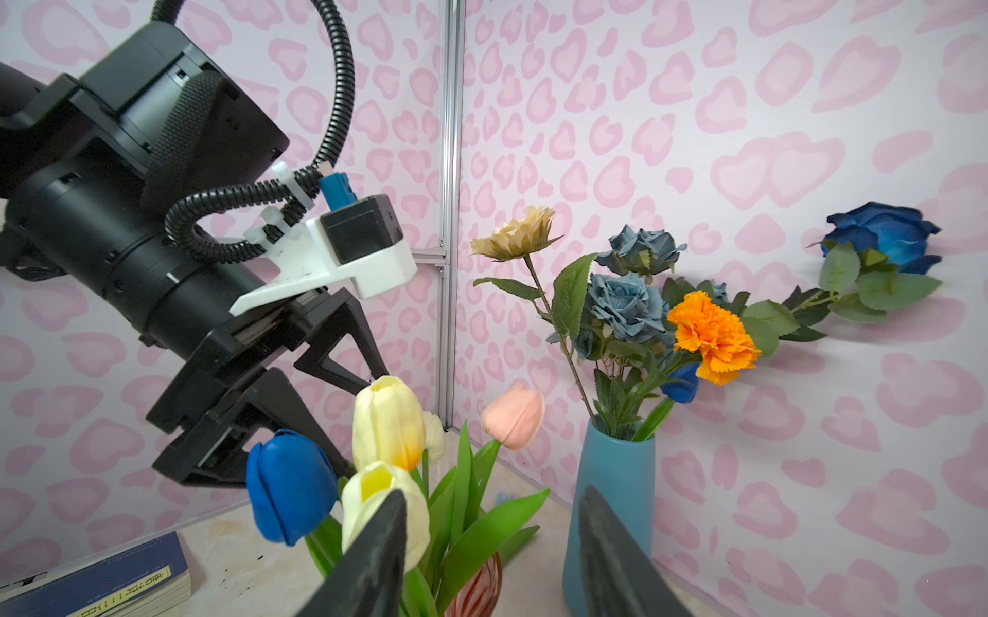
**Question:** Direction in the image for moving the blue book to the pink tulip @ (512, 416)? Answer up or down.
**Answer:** Up

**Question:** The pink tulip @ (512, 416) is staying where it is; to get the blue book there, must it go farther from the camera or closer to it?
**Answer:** Closer

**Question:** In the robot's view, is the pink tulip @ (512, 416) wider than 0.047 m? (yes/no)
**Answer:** No

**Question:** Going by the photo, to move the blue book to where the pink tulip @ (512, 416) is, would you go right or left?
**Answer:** Right

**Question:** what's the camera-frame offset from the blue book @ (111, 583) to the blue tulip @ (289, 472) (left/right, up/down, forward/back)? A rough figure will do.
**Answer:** Right: 0.35 m / up: 0.23 m / back: 0.25 m

